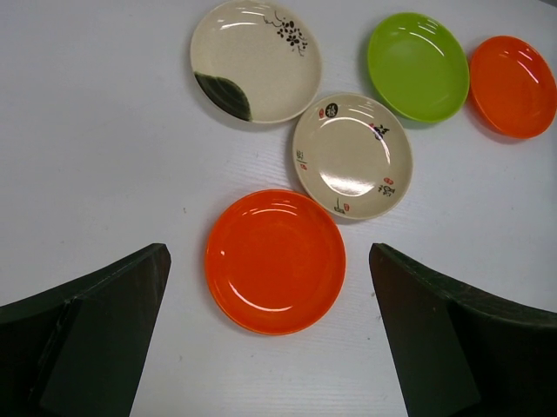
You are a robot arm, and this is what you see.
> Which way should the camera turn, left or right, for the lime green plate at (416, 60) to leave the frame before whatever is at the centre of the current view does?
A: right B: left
B: left
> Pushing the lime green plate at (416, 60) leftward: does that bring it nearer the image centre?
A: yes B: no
A: yes
